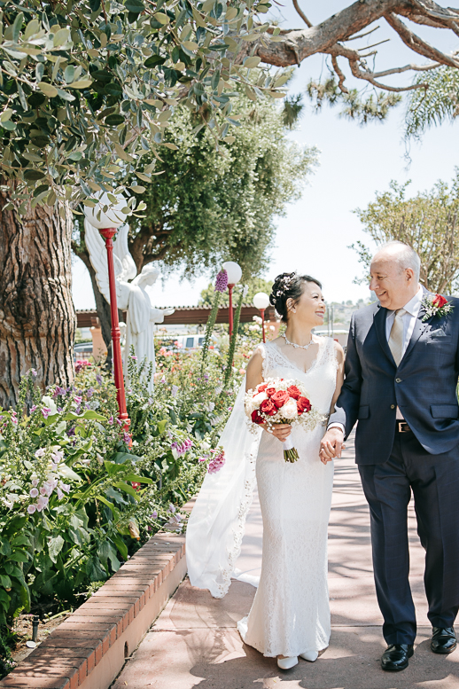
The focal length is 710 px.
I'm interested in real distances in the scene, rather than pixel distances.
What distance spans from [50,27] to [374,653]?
10.3ft

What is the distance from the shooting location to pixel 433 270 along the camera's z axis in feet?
68.9

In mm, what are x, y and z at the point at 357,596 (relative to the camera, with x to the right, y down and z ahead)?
(794, 1555, 4385)

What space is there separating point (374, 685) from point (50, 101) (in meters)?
2.77

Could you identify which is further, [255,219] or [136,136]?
[255,219]

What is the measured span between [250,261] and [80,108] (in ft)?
50.5

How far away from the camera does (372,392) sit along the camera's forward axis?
11.8ft

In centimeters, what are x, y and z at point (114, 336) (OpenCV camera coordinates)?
(-86, -6, 538)

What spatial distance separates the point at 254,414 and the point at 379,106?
6.16 metres

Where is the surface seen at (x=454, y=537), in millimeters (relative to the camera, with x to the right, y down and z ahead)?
(1117, 960, 3493)

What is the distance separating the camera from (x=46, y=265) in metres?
5.50

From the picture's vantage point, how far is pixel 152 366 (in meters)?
7.45

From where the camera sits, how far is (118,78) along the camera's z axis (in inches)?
87.1

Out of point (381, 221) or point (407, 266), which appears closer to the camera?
point (407, 266)

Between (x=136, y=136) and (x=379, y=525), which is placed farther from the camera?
(x=379, y=525)

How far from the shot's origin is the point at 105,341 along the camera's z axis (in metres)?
13.9

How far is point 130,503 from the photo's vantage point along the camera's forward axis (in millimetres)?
4413

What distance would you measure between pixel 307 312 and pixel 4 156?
75.4 inches

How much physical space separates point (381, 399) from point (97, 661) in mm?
1762

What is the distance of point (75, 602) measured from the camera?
3.84 metres

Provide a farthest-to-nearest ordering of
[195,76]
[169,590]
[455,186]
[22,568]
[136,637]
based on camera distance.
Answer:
[455,186] > [169,590] > [136,637] > [22,568] > [195,76]

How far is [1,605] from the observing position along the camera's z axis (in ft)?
9.83

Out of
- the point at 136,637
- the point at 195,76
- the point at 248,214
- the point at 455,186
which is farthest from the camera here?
the point at 455,186
